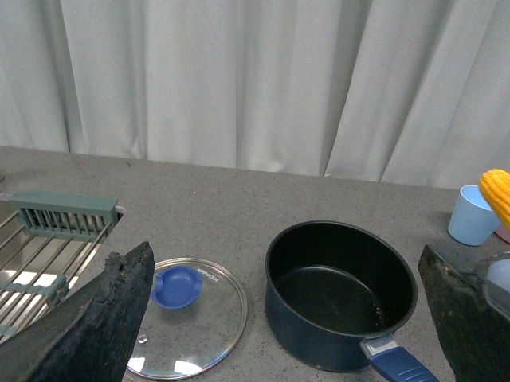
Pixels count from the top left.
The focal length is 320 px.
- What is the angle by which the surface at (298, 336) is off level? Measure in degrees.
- 86 deg
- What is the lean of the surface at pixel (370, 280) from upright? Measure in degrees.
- 6 deg
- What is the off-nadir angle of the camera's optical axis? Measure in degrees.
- 57 deg
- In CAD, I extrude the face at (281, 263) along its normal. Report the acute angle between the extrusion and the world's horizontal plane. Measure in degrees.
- 3 deg
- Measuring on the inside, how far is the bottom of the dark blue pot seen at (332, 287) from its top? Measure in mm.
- 80 mm
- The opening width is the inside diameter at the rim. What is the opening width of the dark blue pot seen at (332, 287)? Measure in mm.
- 159 mm
